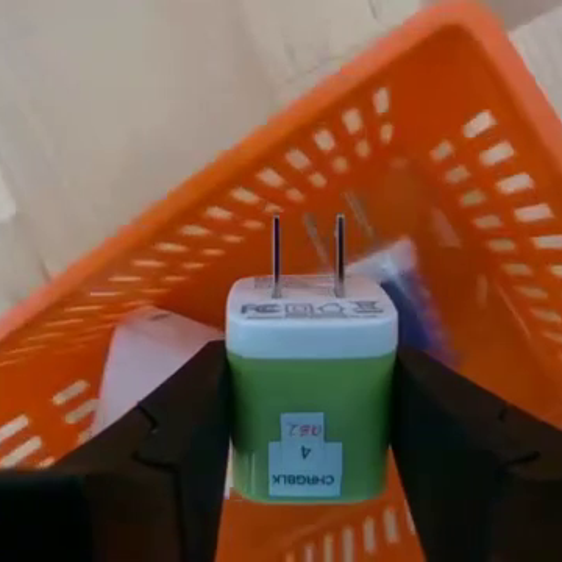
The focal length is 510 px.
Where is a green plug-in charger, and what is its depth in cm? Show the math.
Pixel: (314, 322)
Endpoints: (228, 359), (394, 359)
Size in the image = 394 − 228 = 166 px
Real size ≈ 2.9 cm
Distance from the camera = focal length × real size ÷ size in the image = 510 × 2.9 ÷ 166 = 8.9 cm
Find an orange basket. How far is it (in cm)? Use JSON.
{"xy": [428, 131], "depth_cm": 12.7}
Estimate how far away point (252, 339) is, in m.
0.086
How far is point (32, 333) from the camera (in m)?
0.117
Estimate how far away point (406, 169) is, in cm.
14.1
